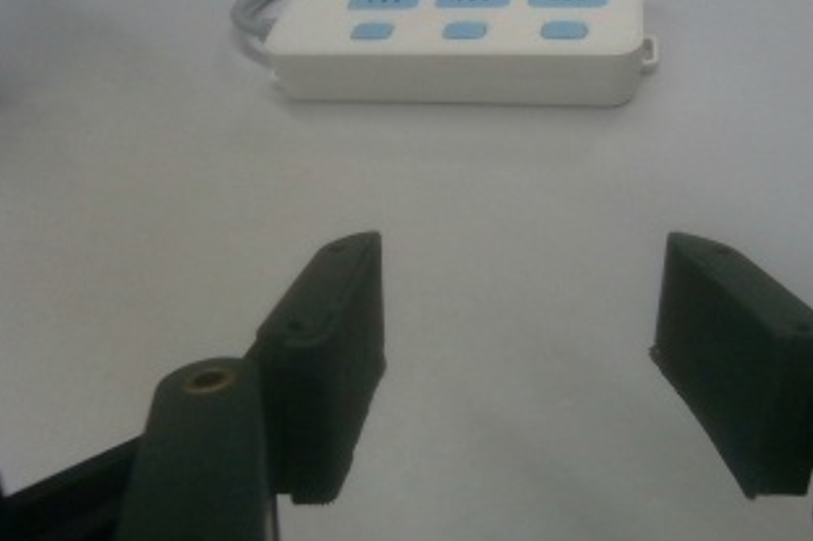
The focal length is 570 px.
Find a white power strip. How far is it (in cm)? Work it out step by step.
Pixel: (516, 32)
Edges: (270, 32), (641, 32)
Apparent size = 641 - 270 = 371 px
Real size ≈ 16.5 cm
Depth = focal length * real size / apparent size = 570 * 16.5 / 371 = 25.4 cm
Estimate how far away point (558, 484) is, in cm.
16.2
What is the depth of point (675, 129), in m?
0.237
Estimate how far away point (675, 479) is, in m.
0.160
